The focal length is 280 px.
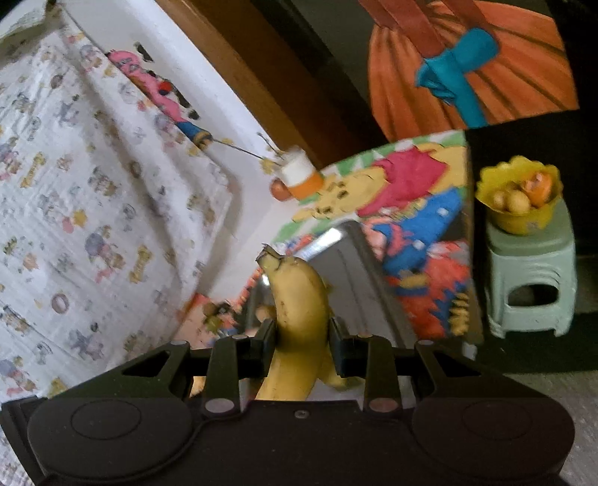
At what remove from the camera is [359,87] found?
2.153 feet

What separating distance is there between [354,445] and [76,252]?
51.4cm

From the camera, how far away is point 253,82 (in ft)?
1.790

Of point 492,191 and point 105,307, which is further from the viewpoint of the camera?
point 492,191

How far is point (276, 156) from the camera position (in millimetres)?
607

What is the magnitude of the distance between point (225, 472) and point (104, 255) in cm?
49.9

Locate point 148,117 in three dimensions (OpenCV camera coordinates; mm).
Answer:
(-322, -295, 473)

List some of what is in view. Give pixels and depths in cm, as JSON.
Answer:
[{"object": "yellow banana", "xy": [299, 299], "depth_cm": 12.9}, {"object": "pale green stool", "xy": [530, 276], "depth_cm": 50.1}, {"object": "tray", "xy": [347, 257], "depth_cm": 38.2}]

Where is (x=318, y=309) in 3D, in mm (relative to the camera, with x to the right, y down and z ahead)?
(8, 25, 130)

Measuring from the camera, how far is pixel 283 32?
59.8 cm

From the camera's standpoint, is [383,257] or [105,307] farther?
[105,307]

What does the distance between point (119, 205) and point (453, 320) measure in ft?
1.754

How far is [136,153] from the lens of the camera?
1.537 ft

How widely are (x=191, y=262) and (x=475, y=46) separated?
81.3cm

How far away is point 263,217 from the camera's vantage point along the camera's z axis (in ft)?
2.301

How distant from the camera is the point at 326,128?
0.702 meters

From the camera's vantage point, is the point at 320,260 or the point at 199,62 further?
the point at 199,62

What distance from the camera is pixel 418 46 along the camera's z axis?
0.486 metres
